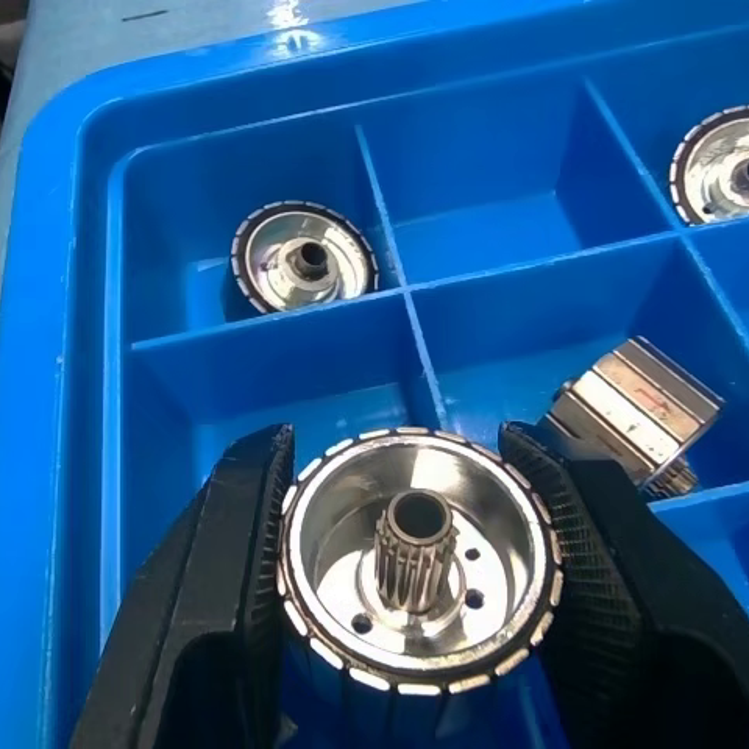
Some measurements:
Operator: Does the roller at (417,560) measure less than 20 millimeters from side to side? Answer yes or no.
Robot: no
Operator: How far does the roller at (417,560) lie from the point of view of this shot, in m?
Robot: Depth: 0.07 meters.
